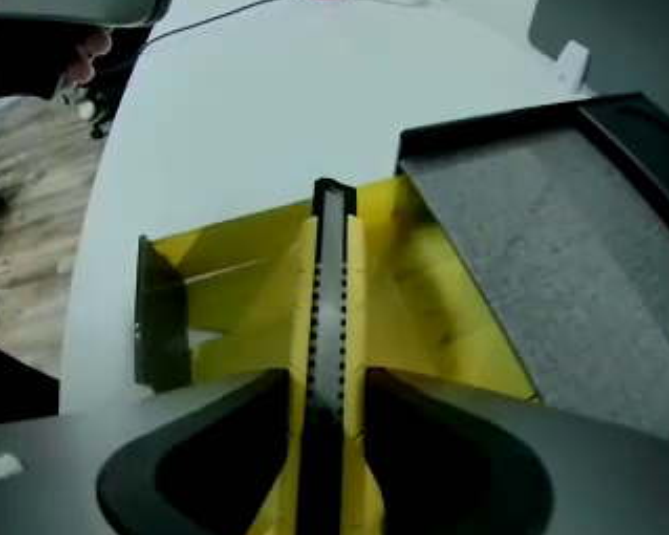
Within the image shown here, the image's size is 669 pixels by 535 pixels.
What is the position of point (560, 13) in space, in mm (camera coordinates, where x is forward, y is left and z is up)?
(282, -306, 320)

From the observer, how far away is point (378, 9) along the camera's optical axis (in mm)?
457

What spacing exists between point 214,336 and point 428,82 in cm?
34.2

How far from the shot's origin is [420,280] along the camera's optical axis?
7.91 inches

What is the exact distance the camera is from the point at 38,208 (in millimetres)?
1234

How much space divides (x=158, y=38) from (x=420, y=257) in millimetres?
571

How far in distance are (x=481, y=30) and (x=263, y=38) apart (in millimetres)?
367

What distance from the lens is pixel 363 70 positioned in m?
0.335

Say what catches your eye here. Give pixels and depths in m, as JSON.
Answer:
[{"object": "yellow tray", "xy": [460, 305], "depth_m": 0.192}, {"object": "knife", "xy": [328, 338], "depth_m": 0.126}]

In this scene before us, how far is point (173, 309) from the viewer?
17.2 centimetres

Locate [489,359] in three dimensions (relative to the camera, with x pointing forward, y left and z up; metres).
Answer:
(0.175, -0.090, -0.056)

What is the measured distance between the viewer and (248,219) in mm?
174

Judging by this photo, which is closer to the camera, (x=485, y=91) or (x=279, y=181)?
(x=279, y=181)

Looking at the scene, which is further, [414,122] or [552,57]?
[552,57]

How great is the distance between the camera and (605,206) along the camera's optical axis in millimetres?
154

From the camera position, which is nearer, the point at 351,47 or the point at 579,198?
the point at 579,198

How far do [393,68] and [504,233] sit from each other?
297 mm

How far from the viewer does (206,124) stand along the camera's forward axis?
0.289 m
